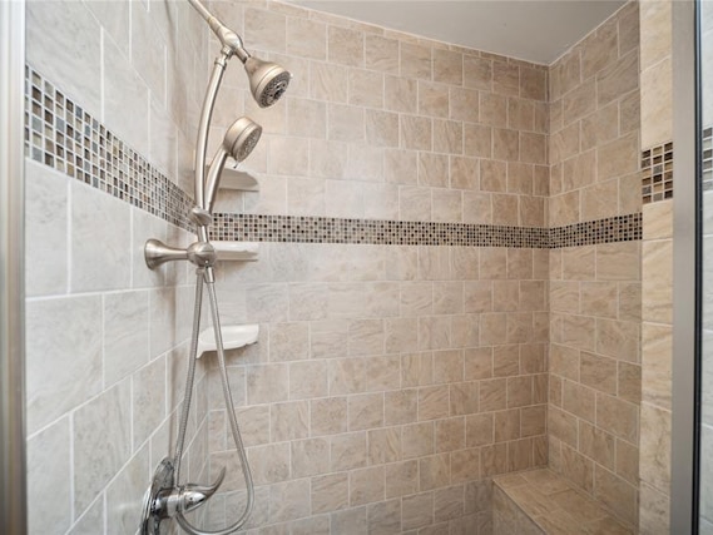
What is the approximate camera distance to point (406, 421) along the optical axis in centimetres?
151

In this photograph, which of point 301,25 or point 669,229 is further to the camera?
point 301,25

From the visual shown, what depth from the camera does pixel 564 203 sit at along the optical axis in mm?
1629

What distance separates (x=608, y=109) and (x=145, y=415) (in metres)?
2.01

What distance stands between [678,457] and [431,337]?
984mm

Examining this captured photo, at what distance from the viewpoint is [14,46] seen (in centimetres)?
32

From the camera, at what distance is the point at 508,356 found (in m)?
1.64

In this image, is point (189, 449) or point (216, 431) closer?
point (189, 449)

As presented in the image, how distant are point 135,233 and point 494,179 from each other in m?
1.56

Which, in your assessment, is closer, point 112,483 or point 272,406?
point 112,483

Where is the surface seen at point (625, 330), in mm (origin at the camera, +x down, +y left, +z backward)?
(261, -1125, -1322)

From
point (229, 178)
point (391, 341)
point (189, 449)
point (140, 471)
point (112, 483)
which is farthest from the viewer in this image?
point (391, 341)

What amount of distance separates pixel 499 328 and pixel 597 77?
127 centimetres

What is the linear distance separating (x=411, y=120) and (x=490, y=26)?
21.6 inches

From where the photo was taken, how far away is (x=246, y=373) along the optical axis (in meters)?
1.36

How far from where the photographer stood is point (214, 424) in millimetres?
1327

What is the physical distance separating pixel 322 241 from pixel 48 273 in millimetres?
1057

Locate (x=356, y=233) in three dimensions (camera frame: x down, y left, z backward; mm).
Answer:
(-154, -4, -1476)

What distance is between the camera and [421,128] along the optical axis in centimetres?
155

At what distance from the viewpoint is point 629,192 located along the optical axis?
1.32 meters

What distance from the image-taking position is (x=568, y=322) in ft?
5.24

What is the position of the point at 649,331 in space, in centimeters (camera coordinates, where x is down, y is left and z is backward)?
(14, -64, -69)

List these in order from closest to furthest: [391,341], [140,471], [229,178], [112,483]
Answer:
[112,483] < [140,471] < [229,178] < [391,341]
